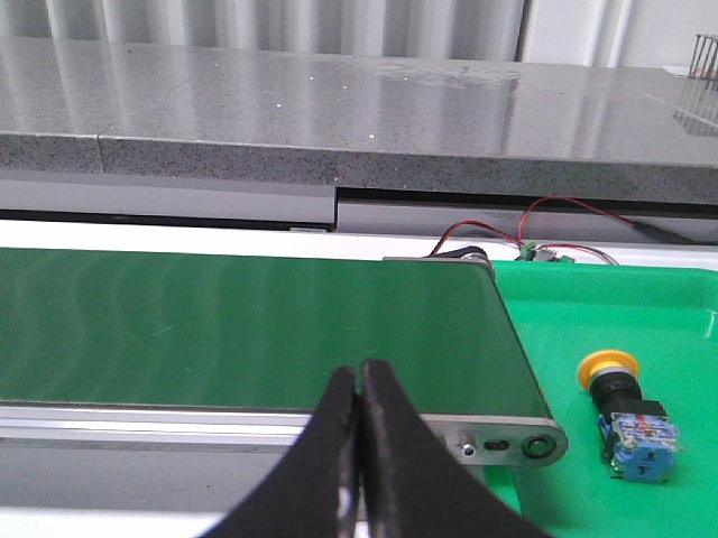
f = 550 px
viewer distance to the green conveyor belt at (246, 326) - 31 cm
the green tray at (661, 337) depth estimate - 43 cm
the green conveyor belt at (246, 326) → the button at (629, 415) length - 22 cm
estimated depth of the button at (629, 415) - 32 cm
